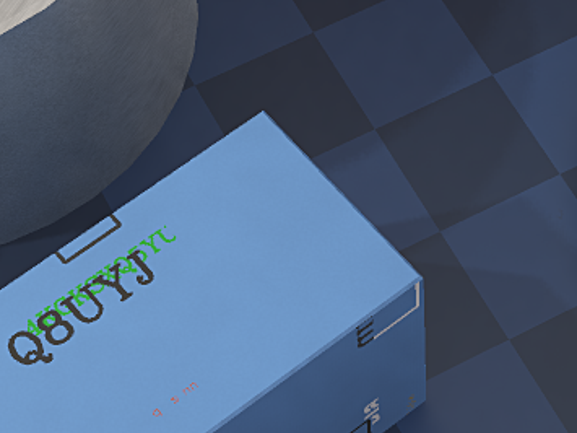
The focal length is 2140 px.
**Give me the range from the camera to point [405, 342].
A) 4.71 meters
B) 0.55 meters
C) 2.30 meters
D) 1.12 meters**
B)

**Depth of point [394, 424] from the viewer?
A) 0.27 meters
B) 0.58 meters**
B)

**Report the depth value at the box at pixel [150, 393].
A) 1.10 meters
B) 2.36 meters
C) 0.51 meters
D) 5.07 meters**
C)

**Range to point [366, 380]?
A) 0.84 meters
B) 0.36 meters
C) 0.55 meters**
C)

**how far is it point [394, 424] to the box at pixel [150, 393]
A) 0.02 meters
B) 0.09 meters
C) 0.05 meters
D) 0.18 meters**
B)

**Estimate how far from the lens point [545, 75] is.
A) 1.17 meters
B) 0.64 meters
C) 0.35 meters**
B)

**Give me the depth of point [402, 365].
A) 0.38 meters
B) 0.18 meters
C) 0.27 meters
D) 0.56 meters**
D)

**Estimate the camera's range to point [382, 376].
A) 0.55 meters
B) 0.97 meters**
A)

